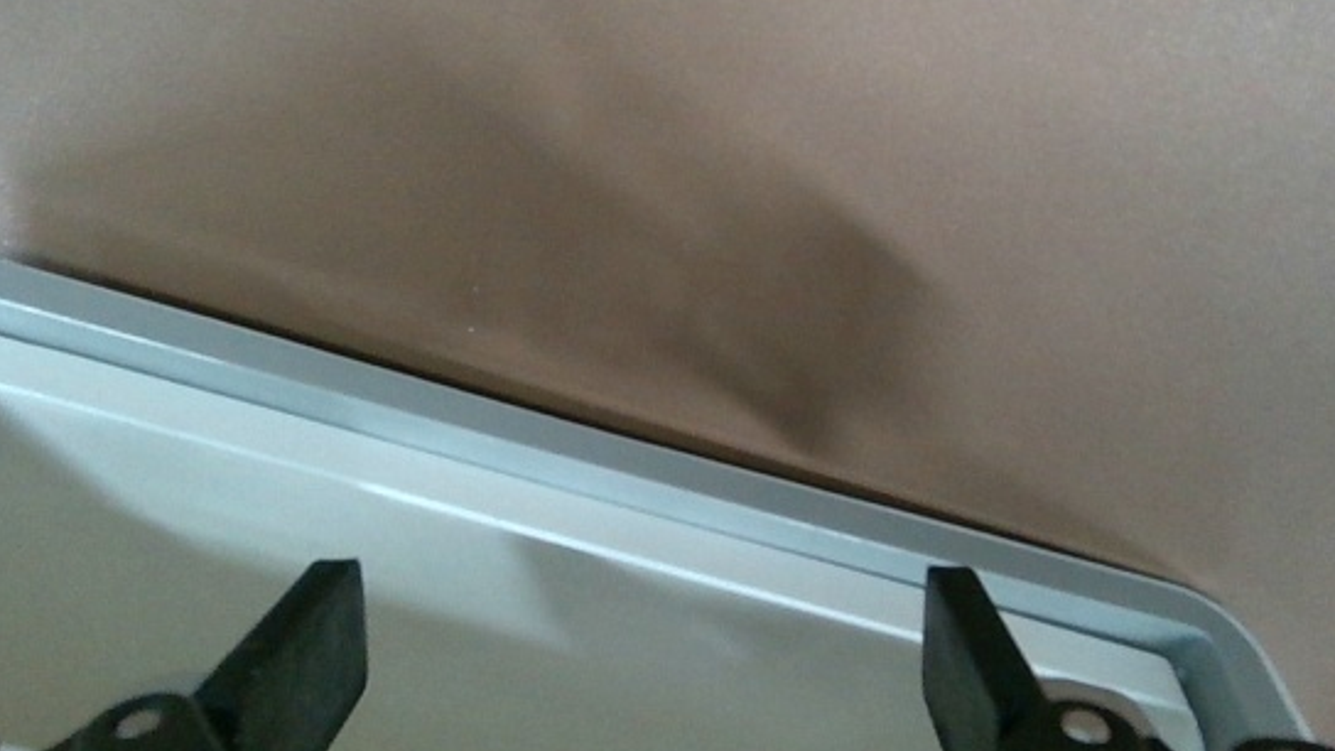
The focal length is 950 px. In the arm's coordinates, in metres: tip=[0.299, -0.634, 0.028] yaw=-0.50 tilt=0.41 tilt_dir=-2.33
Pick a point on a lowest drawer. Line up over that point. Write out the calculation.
Lowest drawer: at (651, 506)
Going straight down, the gripper lands at: (655, 567)
Gap right in the image: about -0.003 m
Gap up in the image: about 0.005 m
Image right, in the arm's axes = (cos(yaw), sin(yaw)) = (cos(-0.50), sin(-0.50)) = (0.878, -0.479)
Image up, in the arm's axes = (-sin(yaw), cos(yaw)) = (0.479, 0.878)
Move = gap right * image right + gap up * image up = -0.003 * (0.878, -0.479) + 0.005 * (0.479, 0.878) = (0.000, 0.006) m
New position = tip + move = (0.299, -0.634) + (0.000, 0.006) = (0.299, -0.628) m
Distance to move = sqrt(0.000^2 + 0.006^2) = 0.006 m
Lined up before moving (within 0.02 m)? 0.006 < 0.02, so yes
